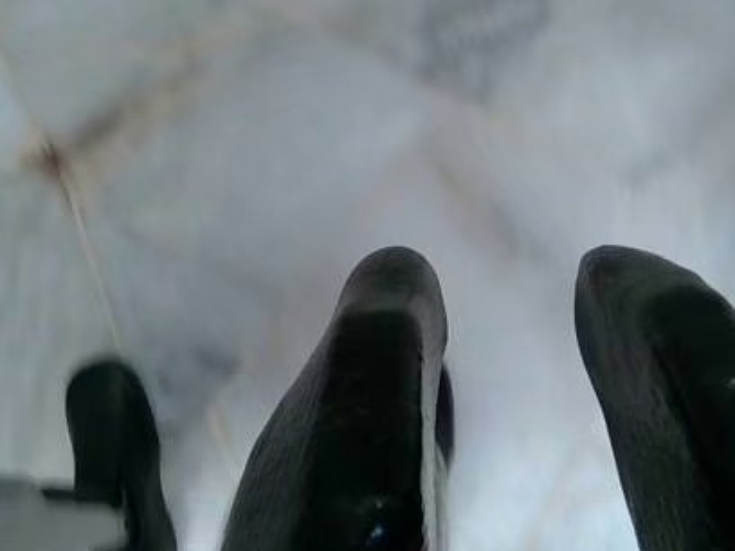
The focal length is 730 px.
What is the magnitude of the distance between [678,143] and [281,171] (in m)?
0.37

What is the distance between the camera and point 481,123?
0.66m

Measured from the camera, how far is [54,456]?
708 millimetres

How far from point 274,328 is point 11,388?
0.25 m

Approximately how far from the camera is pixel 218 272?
69.1 cm

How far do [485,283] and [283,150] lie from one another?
225mm

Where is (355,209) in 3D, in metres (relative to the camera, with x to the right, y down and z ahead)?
(-0.010, -0.061, 0.676)

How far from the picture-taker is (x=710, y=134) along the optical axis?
63.4 centimetres

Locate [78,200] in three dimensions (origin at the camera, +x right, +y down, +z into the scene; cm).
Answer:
(-27.2, -7.2, 71.1)

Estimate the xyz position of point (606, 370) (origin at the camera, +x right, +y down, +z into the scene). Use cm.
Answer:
(3.0, 1.2, 9.0)

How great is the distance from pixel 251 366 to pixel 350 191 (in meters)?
0.18

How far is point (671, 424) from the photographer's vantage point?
0.07 metres

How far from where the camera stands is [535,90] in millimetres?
656

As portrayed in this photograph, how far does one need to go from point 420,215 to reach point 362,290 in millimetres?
590

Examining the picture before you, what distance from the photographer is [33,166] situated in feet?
2.36

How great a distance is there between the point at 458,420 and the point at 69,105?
475 mm

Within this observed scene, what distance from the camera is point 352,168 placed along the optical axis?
0.68 metres

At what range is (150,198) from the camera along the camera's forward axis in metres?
0.70
